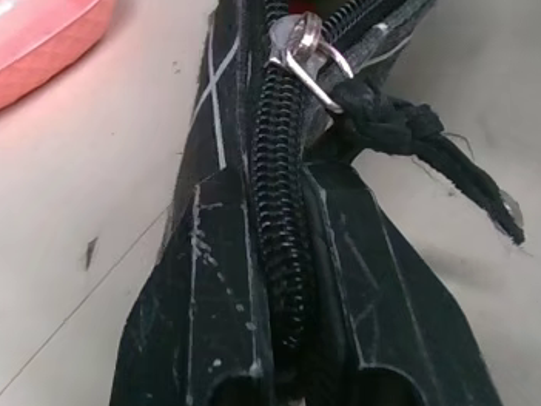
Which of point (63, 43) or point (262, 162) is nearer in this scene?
point (262, 162)

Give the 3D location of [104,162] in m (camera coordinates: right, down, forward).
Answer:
(-0.077, -0.018, 0.274)

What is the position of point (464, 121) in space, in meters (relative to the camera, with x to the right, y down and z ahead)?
(0.063, -0.027, 0.204)

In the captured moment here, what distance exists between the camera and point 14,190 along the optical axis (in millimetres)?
293

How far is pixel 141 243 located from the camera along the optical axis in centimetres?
23.0

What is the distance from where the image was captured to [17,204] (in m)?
0.283

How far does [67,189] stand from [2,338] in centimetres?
7.5

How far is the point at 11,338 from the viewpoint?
0.225 metres

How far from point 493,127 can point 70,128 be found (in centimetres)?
20.9

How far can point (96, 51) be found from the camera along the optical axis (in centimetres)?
35.4

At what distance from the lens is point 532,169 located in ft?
0.603

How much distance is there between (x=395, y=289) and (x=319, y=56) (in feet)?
0.128

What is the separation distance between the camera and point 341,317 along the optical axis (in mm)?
63

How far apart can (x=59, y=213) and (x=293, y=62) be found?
20.5cm

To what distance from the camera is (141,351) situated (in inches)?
2.47

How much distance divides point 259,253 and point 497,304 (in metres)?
0.111

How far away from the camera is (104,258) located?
23.3 cm

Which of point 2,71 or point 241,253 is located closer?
point 241,253

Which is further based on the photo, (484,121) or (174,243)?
(484,121)

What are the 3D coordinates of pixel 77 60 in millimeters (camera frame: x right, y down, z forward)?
(-117, -86, 356)

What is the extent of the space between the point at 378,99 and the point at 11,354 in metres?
0.185

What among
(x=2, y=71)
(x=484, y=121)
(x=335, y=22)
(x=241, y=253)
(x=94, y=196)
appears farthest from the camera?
(x=2, y=71)

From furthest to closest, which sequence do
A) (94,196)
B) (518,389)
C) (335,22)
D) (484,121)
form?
(94,196)
(484,121)
(518,389)
(335,22)
